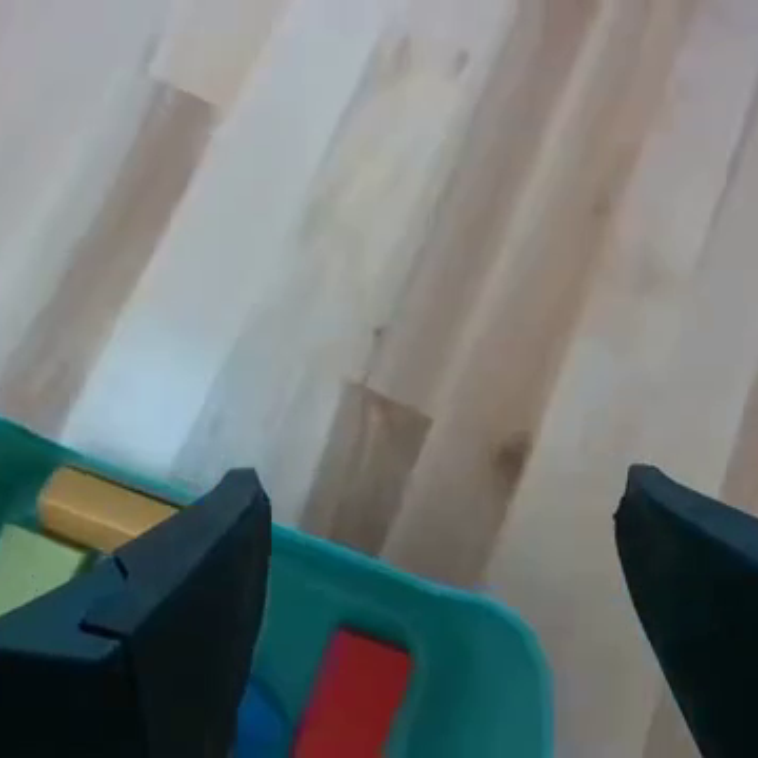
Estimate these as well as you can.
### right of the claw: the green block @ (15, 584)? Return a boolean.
false

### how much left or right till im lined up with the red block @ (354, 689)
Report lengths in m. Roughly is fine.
left by 0.02m

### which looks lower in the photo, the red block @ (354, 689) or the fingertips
the red block @ (354, 689)

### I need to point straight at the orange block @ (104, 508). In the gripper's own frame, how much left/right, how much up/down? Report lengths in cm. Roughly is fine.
left by 10cm, then down by 6cm

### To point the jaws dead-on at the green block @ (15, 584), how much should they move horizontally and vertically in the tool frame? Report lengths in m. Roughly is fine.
left by 0.14m, then down by 0.09m

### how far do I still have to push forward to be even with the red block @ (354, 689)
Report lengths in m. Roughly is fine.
about 0.10m

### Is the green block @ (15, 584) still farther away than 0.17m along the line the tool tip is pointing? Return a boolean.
false

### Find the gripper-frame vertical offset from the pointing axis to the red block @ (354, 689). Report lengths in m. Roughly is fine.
down by 0.13m

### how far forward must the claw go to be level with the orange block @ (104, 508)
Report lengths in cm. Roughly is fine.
about 10cm

